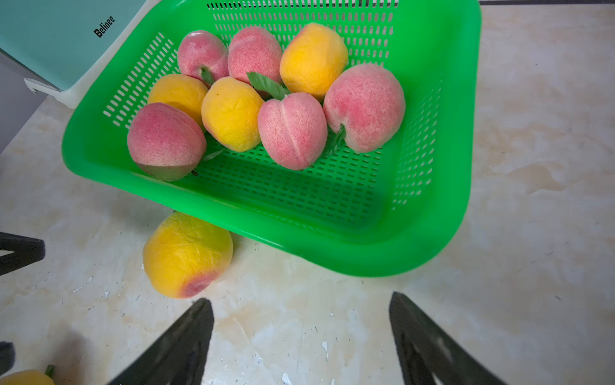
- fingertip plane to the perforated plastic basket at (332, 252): 4.3 cm
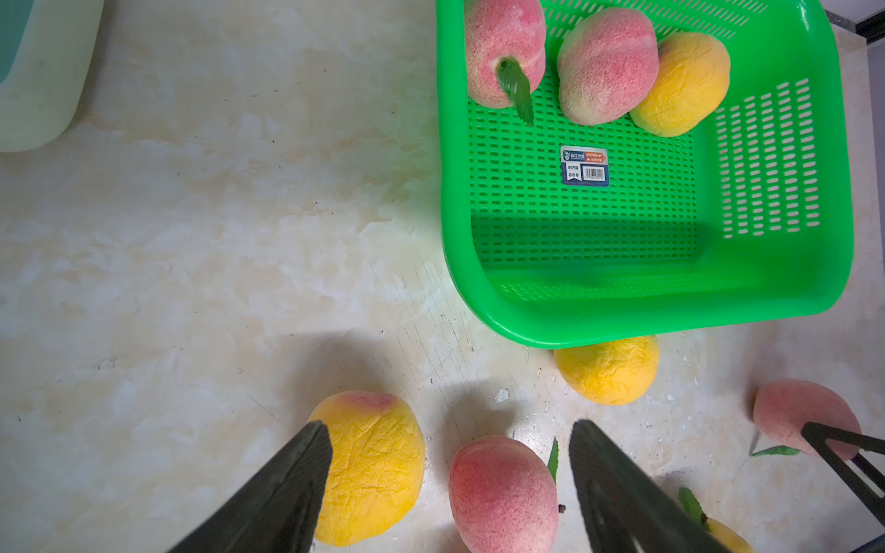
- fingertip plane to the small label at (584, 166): 23.3 cm
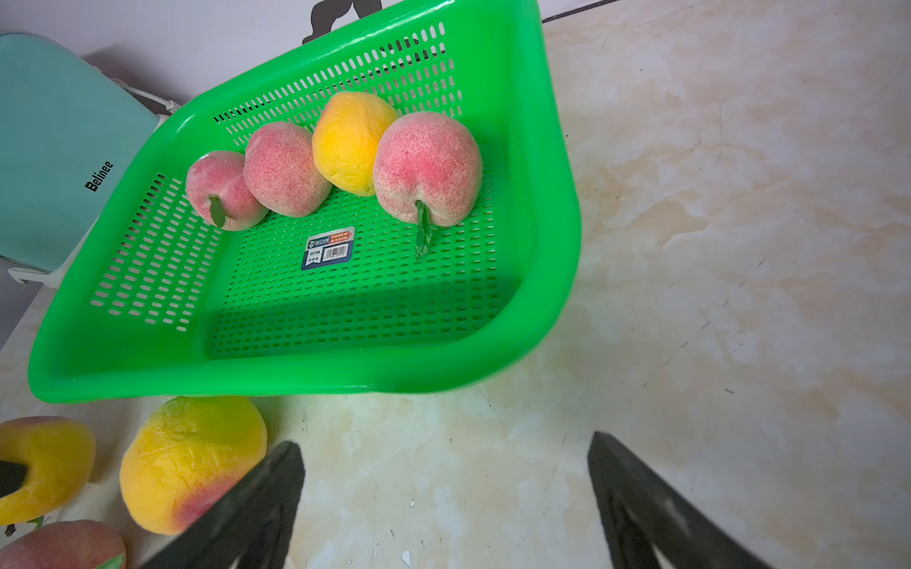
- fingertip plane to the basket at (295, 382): 4.8 cm
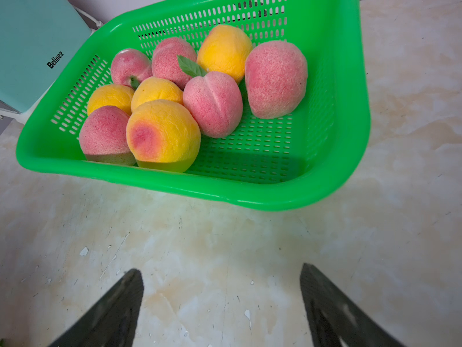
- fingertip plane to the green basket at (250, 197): 4.8 cm
